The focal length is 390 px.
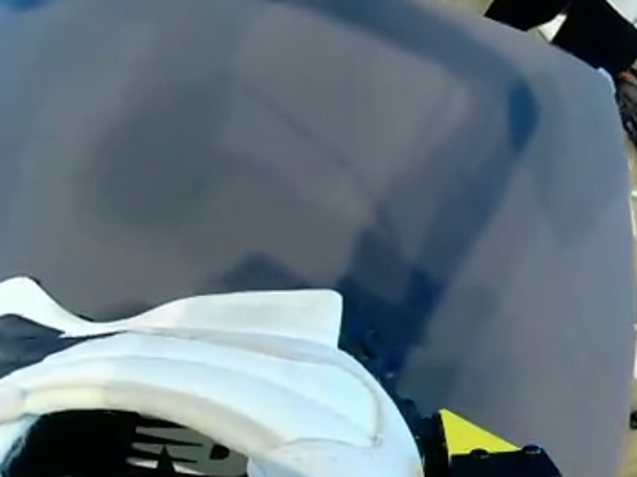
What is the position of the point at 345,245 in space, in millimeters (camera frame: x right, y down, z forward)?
(27, 7, 385)

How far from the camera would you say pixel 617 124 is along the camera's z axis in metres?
0.480

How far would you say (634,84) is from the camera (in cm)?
138.6

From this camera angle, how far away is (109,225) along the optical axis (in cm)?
36.7

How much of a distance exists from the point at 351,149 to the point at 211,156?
0.150 meters

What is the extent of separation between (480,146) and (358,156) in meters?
0.155

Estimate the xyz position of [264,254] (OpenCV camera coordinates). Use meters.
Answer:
(-0.054, 0.015, 0.376)

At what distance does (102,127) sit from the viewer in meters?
0.388

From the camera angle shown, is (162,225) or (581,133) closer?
(162,225)

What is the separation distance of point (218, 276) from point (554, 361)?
39.1cm

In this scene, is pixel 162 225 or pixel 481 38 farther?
pixel 481 38

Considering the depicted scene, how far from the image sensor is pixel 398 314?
37.4 cm

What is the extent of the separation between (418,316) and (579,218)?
0.272m

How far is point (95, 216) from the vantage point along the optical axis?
0.367 meters

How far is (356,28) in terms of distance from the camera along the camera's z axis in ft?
1.476

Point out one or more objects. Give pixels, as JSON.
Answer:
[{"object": "shoe", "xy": [162, 387]}]

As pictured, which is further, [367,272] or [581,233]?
[581,233]

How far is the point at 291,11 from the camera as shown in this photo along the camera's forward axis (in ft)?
1.463
